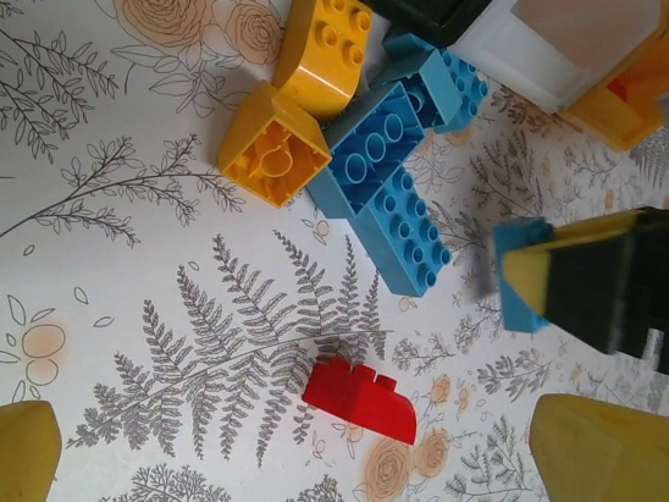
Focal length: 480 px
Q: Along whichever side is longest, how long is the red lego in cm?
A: I'd say 5.2cm.
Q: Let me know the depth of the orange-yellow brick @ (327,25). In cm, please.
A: Its depth is about 19.7cm.
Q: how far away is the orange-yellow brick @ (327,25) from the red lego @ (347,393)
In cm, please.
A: About 15.6cm apart.
